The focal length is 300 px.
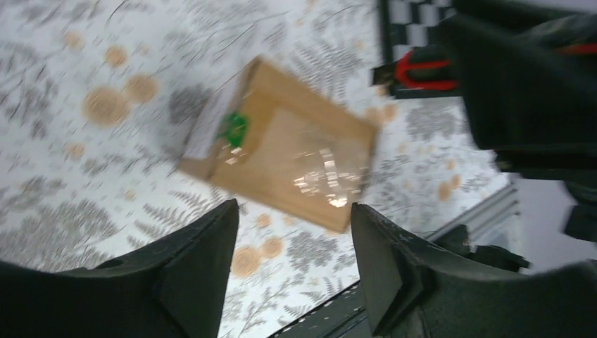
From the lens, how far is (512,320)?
0.047 m

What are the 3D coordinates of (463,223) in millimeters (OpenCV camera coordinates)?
(335, 105, 616)

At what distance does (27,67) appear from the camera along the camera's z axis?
0.281 metres

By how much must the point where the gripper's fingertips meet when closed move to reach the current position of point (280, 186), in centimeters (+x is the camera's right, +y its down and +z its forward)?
(-1.2, -0.8, 6.6)

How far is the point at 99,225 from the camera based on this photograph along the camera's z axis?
312mm

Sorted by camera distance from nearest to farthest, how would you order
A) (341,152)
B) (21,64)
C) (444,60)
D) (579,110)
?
(579,110) → (444,60) → (341,152) → (21,64)

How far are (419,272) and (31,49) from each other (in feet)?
1.239

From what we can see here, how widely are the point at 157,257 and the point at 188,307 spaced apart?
1.6 cm

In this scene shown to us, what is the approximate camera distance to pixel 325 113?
230 millimetres

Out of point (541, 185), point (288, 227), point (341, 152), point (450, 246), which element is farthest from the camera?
point (541, 185)

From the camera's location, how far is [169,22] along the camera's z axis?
1.113 ft

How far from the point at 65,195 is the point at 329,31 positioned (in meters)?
0.389

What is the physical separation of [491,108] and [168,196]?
31.8 centimetres

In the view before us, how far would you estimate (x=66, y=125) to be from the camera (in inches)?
11.66

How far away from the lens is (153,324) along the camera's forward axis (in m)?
0.062

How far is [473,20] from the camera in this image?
14.9 centimetres

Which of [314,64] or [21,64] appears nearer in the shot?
[21,64]

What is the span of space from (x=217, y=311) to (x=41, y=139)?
11.42 inches

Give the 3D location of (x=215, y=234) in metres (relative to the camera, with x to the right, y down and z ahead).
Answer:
(-0.030, 0.022, 0.109)

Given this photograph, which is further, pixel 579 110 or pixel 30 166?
pixel 30 166

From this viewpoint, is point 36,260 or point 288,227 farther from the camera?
point 288,227

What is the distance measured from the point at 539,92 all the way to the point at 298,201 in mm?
153

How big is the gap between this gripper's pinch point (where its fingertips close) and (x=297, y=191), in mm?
73

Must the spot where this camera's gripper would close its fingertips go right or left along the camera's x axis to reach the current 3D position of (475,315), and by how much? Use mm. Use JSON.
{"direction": "right", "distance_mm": 34}

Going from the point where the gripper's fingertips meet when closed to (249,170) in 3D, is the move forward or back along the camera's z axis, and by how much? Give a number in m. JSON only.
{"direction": "forward", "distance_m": 0.055}

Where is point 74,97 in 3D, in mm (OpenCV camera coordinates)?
(-225, -74, 299)

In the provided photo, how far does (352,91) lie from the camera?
1.536 ft
